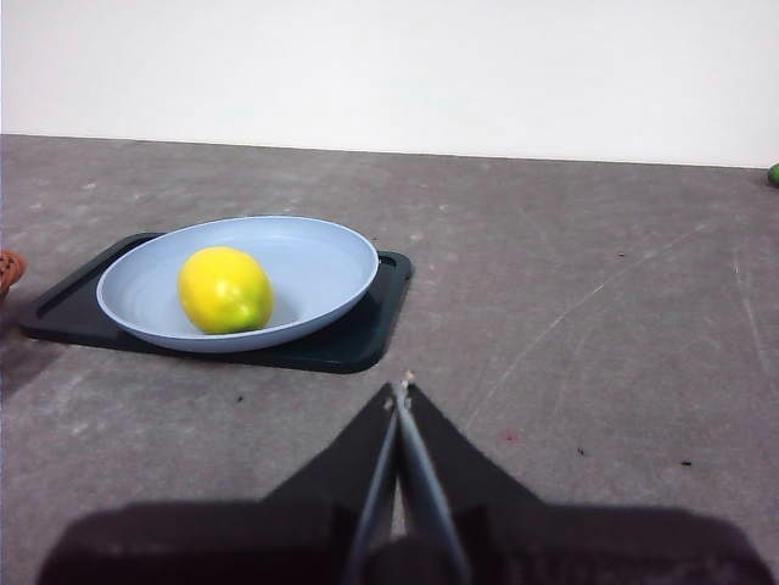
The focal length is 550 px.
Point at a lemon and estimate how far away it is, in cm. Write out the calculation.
Location: (225, 293)
Opposite edges: (178, 290), (272, 290)
Size in the image = 272 - 178 = 94 px
Real size ≈ 5.9 cm
Distance = focal length · real size / size in the image = 550 · 5.9 / 94 = 34.5 cm
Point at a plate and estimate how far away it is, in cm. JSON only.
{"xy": [320, 267], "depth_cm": 45.1}
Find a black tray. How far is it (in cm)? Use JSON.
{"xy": [66, 316], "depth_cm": 40.3}
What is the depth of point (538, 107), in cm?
72.5
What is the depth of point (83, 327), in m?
0.387
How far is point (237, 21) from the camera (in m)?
0.736
